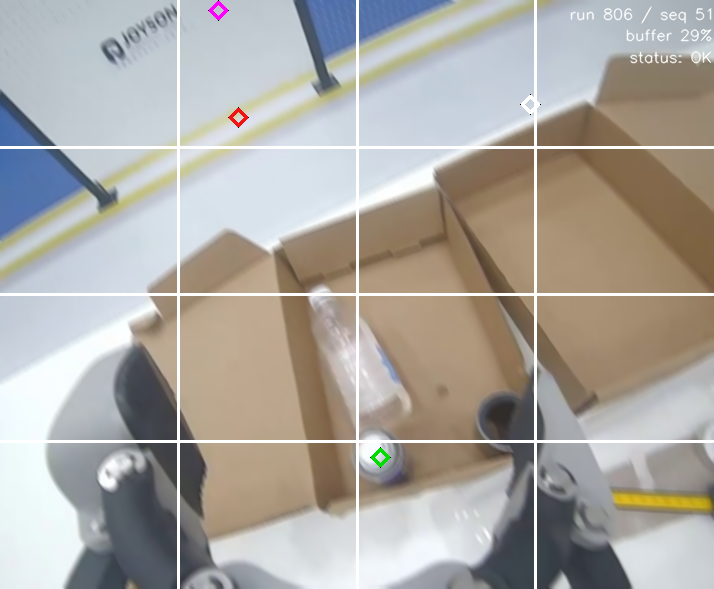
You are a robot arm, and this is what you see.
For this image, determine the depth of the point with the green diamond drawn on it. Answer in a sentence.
The distance from the camera to the point with the green diamond drawn on it comes out to 28.3 centimeters.
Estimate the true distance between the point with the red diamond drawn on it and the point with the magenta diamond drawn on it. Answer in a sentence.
distance from the point with the red diamond drawn on it to the point with the magenta diamond drawn on it is roughly 53.5 centimeters
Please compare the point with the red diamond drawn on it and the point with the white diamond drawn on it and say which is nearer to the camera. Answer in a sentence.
Measured from the camera, the closer of the point with the red diamond drawn on it and the point with the white diamond drawn on it is the point with the white diamond drawn on it.
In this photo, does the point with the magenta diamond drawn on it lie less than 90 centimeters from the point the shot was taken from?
no
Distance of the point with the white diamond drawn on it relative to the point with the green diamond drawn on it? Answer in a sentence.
The estimated distance from the point with the white diamond drawn on it to the point with the green diamond drawn on it is 195.4 centimeters.
